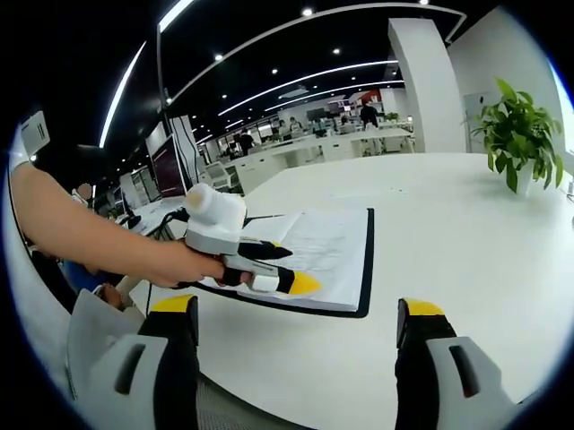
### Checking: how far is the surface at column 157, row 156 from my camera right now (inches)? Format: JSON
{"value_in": 24.7}

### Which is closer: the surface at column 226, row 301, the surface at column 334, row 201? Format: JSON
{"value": "surface at column 226, row 301"}

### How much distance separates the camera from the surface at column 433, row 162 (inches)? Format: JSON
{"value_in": 27.2}

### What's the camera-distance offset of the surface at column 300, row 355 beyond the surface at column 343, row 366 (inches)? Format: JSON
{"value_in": 1.2}

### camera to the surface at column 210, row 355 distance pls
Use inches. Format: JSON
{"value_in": 8.2}

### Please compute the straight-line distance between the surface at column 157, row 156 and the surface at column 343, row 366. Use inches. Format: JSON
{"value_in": 35.9}

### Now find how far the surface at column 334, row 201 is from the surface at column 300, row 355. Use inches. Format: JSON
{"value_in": 18.2}

